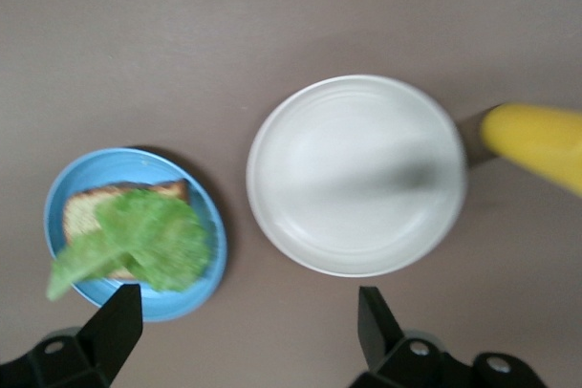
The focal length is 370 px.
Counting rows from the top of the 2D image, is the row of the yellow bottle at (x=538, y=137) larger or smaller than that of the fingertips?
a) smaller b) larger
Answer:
a
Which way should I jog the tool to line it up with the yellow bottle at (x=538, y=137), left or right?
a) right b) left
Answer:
a
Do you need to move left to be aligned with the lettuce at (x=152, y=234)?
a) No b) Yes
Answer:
b
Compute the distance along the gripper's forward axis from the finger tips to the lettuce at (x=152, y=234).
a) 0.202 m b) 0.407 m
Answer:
a
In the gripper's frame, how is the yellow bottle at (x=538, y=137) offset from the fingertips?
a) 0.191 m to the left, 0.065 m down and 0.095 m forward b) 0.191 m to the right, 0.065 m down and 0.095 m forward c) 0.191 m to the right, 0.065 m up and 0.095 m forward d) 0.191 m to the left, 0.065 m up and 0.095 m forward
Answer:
c
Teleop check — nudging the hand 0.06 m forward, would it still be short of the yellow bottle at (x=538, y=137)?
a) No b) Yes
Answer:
b
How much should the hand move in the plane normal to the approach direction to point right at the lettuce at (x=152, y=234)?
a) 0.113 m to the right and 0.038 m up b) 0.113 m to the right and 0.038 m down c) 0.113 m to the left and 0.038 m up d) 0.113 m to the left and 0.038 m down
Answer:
d
